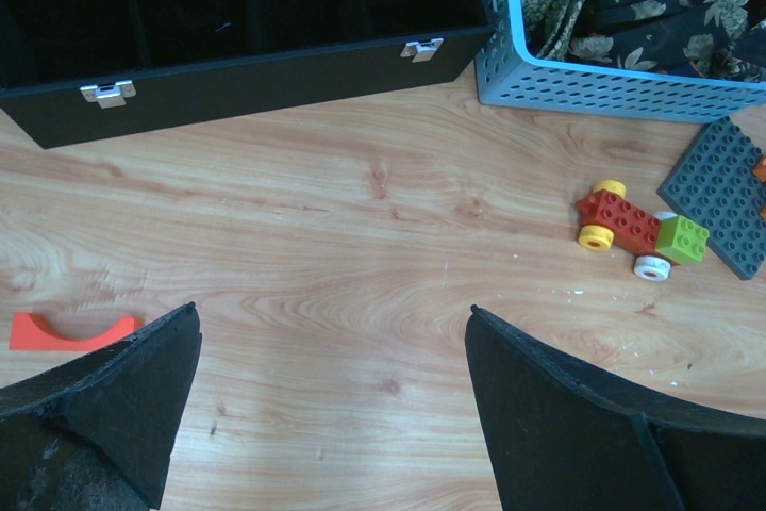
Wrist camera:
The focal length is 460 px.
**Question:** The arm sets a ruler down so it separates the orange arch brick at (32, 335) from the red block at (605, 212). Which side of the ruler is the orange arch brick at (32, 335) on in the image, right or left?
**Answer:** Left

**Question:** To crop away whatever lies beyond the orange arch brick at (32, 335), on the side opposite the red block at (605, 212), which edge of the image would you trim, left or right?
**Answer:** Left

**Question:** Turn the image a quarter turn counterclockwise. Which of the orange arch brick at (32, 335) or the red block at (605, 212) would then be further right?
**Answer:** The orange arch brick

